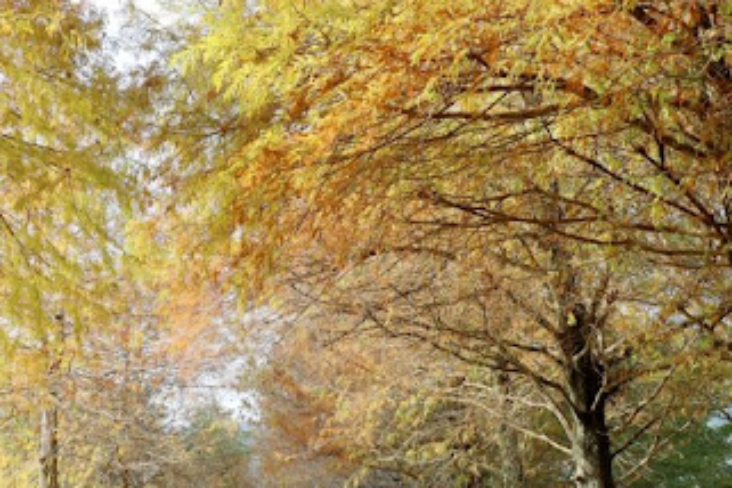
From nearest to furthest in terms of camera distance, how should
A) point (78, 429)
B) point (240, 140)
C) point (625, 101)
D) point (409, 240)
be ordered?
point (625, 101), point (240, 140), point (409, 240), point (78, 429)

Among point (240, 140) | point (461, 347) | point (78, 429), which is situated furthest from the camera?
point (78, 429)

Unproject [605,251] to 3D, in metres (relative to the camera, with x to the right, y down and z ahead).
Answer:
(1.80, 0.05, 8.38)

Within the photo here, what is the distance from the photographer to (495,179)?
8.06m

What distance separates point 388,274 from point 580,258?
242 centimetres

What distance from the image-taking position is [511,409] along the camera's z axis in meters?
14.6

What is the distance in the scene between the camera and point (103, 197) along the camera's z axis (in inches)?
309

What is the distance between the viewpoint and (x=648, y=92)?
5760 mm

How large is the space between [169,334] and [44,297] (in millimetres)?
6586

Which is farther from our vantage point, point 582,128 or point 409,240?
point 409,240

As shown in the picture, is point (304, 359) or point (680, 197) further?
point (304, 359)

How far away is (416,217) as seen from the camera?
27.3ft

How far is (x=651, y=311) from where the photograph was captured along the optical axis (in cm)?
1272

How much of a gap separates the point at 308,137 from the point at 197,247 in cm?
132

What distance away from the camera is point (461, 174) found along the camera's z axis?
7.22 m

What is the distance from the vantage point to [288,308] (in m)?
11.6

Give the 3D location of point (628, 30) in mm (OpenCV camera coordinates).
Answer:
(1422, -1171, 5956)

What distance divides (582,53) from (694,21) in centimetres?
81

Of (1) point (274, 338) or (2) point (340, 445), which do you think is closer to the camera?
(1) point (274, 338)

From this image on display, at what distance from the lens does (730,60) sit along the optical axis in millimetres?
5948

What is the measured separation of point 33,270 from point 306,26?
11.6ft

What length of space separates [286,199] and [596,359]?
666 cm

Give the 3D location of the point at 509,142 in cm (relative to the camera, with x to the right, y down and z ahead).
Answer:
(87, -63, 662)
